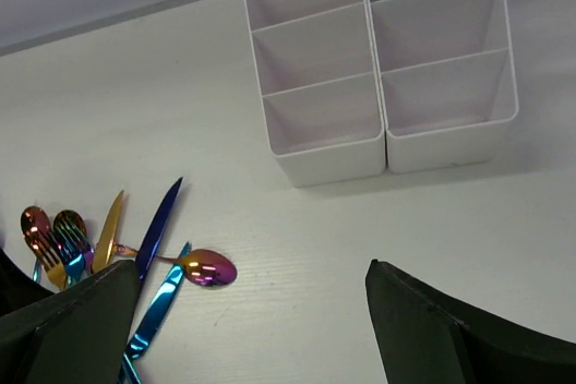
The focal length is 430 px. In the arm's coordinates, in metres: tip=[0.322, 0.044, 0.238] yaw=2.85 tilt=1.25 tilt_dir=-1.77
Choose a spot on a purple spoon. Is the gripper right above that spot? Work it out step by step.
Purple spoon: pixel (206, 268)
Going straight down, the gripper lands at: (333, 336)
Gap right in the picture ≈ -0.113 m
Gap up in the picture ≈ 0.064 m
Picture right, in the arm's axes = (cos(yaw), sin(yaw)) = (cos(2.85), sin(2.85)) = (-0.958, 0.287)
Picture up, in the arm's axes = (-sin(yaw), cos(yaw)) = (-0.287, -0.958)
Move = gap right × picture right + gap up × picture up = -0.113 × (-0.958, 0.287) + 0.064 × (-0.287, -0.958) = (0.090, -0.094) m
Goal = tip + move = (0.322, 0.044) + (0.090, -0.094) = (0.412, -0.050) m
Length of the move = √(0.090² + (-0.094)²) = 0.130 m
Lined up (within 0.02 m)? 0.130 ≥ 0.02, so no
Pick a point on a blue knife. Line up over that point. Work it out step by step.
Blue knife: pixel (158, 232)
Going straight down, the gripper lands at: (333, 336)
Gap right in the picture ≈ -0.167 m
Gap up in the picture ≈ 0.105 m
Picture right, in the arm's axes = (cos(yaw), sin(yaw)) = (cos(2.85), sin(2.85)) = (-0.958, 0.287)
Picture up, in the arm's axes = (-sin(yaw), cos(yaw)) = (-0.287, -0.958)
Move = gap right × picture right + gap up × picture up = -0.167 × (-0.958, 0.287) + 0.105 × (-0.287, -0.958) = (0.130, -0.149) m
Goal = tip + move = (0.322, 0.044) + (0.130, -0.149) = (0.452, -0.105) m
Length of the move = √(0.130² + (-0.149)²) = 0.198 m
Lined up before moving (within 0.02 m)? 0.198 ≥ 0.02, so no
